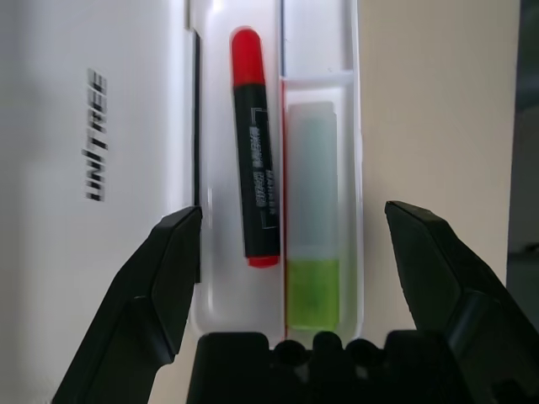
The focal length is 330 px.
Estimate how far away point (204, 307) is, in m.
0.175
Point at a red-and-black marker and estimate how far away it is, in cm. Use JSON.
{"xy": [257, 177], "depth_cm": 16.4}
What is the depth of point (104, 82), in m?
0.139
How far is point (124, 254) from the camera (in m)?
0.145
